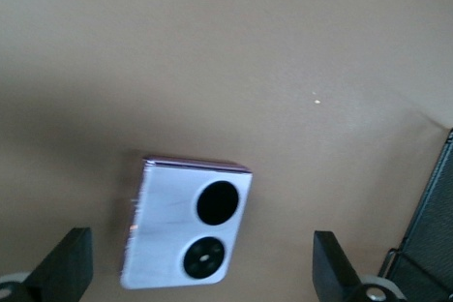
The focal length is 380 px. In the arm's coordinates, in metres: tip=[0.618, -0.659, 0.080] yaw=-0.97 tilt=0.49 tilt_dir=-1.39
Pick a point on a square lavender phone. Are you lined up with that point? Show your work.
Square lavender phone: at (191, 200)
Going straight down, the gripper lands at: (160, 174)
Error right in the picture ~ 0.018 m
Error up in the picture ~ -0.022 m
Picture right, in the arm's axes = (cos(yaw), sin(yaw)) = (cos(-0.97), sin(-0.97)) = (0.565, -0.825)
Picture up, in the arm's axes = (-sin(yaw), cos(yaw)) = (0.825, 0.565)
Move = error right * picture right + error up * picture up = 0.018 * (0.565, -0.825) + (-0.022) * (0.825, 0.565) = (-0.008, -0.027) m
Goal = tip + move = (0.618, -0.659) + (-0.008, -0.027) = (0.610, -0.686) m
Distance to move = sqrt((-0.008)**2 + (-0.027)**2) = 0.028 m
Lined up (within 0.02 m)? 0.028 >= 0.02, so no
